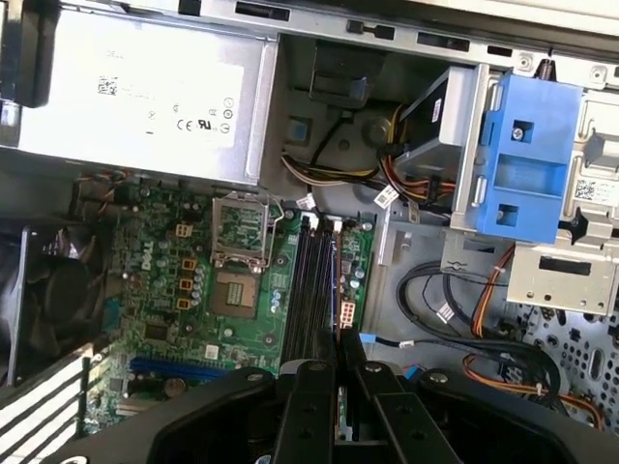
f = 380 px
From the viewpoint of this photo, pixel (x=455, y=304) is 335 mm away.
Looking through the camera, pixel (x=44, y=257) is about 224 mm away.
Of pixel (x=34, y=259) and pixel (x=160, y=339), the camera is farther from pixel (x=160, y=339).
